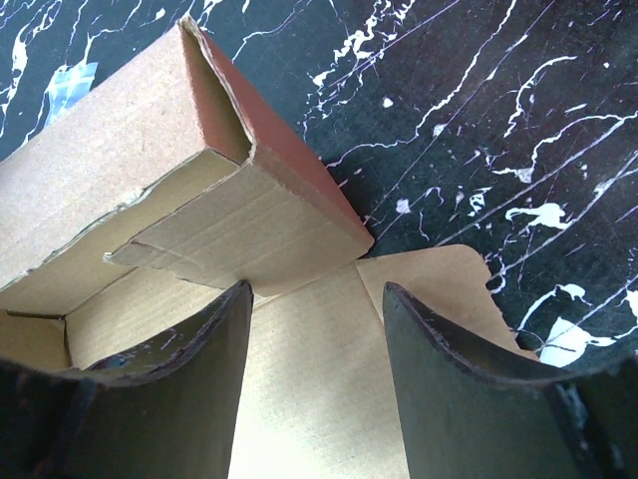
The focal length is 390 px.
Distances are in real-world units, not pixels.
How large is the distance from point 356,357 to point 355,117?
10.8 cm

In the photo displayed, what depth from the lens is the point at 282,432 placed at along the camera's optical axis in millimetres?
174

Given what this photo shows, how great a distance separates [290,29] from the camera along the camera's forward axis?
19.9 cm

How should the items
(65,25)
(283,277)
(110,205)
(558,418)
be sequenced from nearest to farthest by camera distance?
(558,418), (110,205), (283,277), (65,25)

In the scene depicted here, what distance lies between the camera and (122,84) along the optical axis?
10.5 cm

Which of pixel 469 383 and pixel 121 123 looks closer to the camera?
pixel 469 383

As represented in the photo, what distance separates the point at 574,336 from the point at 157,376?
5.63 inches

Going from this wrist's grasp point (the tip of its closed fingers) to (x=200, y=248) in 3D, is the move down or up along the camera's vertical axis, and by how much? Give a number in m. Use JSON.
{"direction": "up", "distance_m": 0.018}

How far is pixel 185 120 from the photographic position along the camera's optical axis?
88 mm

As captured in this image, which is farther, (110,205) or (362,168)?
(362,168)

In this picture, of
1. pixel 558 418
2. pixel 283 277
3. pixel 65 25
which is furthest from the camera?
pixel 65 25

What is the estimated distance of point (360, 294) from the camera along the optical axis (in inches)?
6.70

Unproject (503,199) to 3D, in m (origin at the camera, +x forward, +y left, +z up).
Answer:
(0.156, -0.072, 0.018)

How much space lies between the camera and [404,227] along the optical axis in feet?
0.55

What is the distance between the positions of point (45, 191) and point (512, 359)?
0.401ft

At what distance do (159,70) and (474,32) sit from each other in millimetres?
136

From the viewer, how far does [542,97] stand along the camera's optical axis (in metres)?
0.15

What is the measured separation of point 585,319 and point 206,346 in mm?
133

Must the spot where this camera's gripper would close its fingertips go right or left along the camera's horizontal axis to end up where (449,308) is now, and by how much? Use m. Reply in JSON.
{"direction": "right", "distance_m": 0.053}

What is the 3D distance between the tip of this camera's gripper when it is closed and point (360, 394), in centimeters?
5.0

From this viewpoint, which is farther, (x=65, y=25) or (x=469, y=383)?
(x=65, y=25)

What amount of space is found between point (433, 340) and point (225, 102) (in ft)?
0.26

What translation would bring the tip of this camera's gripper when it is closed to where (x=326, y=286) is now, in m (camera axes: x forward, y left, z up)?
(0.027, -0.003, 0.000)

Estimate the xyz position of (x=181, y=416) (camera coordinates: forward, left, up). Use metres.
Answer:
(0.075, 0.027, -0.033)

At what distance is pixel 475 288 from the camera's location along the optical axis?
155 millimetres

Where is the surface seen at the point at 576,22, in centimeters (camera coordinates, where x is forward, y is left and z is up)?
(15.4, -10.1, 8.8)

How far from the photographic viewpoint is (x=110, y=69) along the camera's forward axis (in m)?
0.24
